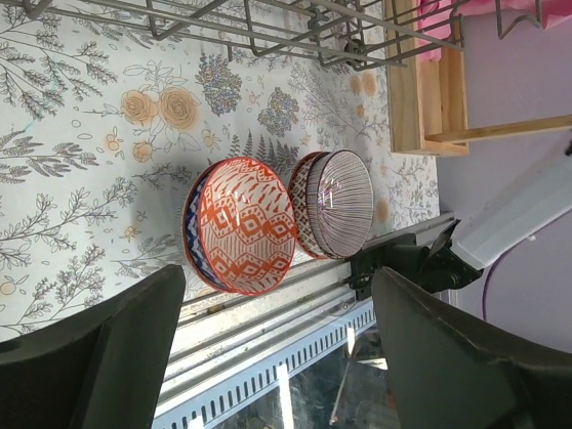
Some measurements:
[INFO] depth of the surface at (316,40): 51.1 cm
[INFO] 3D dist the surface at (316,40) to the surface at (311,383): 44.0 cm
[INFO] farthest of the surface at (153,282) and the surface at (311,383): The surface at (311,383)
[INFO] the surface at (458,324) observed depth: 8.5 cm
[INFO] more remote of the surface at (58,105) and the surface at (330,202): The surface at (330,202)
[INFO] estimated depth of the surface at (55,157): 29.4 cm
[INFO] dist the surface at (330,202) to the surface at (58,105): 28.7 cm
